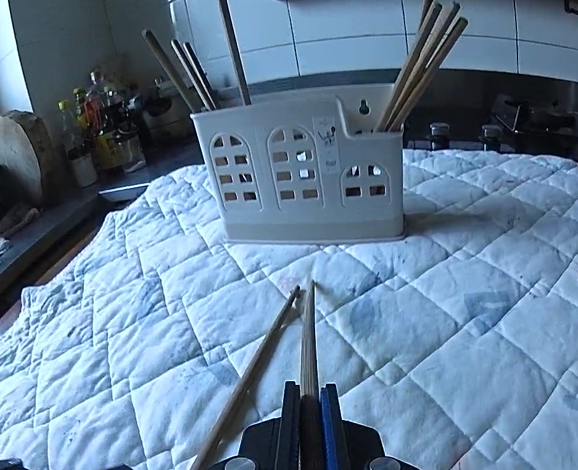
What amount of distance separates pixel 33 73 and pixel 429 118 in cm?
110.2

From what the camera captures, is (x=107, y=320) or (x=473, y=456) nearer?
(x=473, y=456)

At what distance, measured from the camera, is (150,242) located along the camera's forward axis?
45.5 cm

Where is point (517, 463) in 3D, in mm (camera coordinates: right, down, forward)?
(120, 114, 144)

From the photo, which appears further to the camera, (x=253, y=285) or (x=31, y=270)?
(x=31, y=270)

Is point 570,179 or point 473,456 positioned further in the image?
point 570,179

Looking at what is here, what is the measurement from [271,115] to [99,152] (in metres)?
0.792

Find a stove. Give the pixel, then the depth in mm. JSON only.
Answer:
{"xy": [541, 121], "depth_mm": 694}

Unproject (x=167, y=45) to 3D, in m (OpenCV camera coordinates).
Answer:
(-0.411, -0.663, 1.142)

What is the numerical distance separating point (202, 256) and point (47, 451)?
24.6 centimetres

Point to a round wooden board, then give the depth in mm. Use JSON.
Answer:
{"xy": [16, 152], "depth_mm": 766}

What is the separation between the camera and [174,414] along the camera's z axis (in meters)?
0.215

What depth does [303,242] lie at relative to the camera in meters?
0.378

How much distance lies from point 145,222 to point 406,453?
463 millimetres

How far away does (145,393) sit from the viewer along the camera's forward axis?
0.772 feet

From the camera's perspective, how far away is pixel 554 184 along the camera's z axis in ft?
1.383

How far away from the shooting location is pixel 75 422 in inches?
8.58

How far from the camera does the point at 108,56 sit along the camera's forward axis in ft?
3.789

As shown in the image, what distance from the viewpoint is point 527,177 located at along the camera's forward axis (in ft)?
1.478

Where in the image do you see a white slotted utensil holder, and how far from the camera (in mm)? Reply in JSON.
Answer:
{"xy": [306, 189], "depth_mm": 351}
